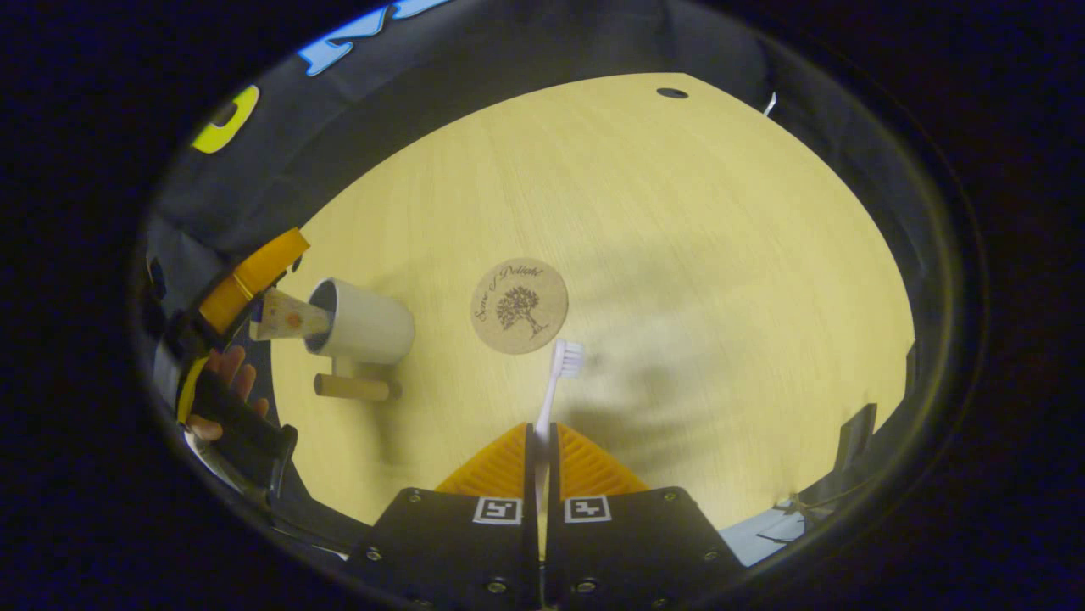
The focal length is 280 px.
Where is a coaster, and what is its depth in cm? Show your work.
Pixel: (521, 295)
Edge pixels: (471, 305), (567, 305)
Apparent size = 567 - 471 = 96 px
Real size ≈ 8.7 cm
Depth = focal length · real size / apparent size = 280 · 8.7 / 96 = 25.4 cm
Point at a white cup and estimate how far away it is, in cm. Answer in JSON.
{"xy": [370, 336], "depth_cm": 21.2}
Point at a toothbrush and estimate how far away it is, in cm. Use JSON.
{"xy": [566, 366], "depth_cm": 15.0}
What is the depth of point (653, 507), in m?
0.06
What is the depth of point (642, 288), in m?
0.21
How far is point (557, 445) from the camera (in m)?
0.12
